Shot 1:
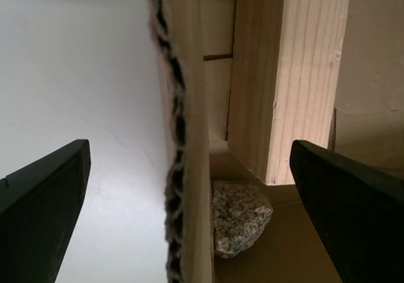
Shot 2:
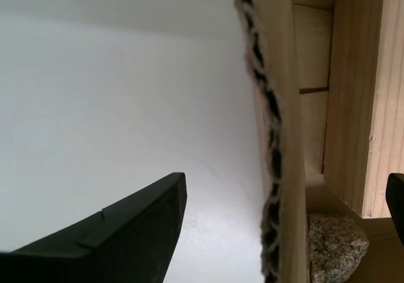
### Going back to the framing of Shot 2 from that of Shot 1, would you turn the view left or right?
left

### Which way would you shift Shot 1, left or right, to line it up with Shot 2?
right

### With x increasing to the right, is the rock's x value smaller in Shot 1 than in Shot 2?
yes

